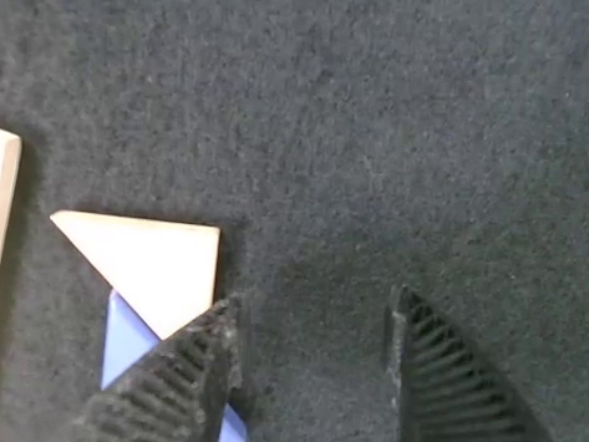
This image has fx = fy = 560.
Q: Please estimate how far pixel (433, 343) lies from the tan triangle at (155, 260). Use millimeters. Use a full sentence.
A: distance from pixel (433, 343) to the tan triangle at (155, 260) is roughly 61 mm
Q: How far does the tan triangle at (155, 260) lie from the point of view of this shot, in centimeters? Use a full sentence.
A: The camera is separated from the tan triangle at (155, 260) by 12.3 cm.
